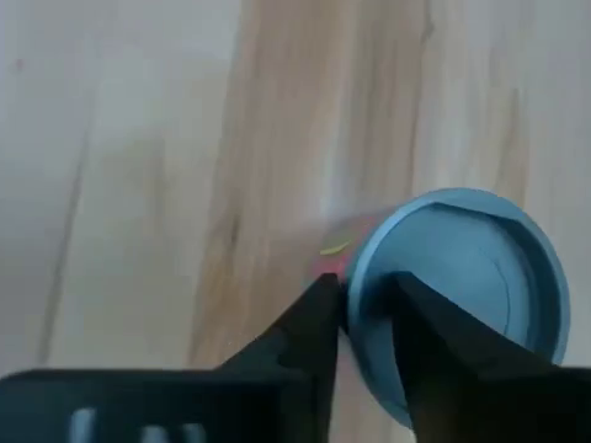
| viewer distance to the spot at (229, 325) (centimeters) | 13.8 |
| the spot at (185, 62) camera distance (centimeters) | 13.9 |
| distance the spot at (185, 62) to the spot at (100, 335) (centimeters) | 9.5 |
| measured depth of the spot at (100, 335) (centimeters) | 13.2 |
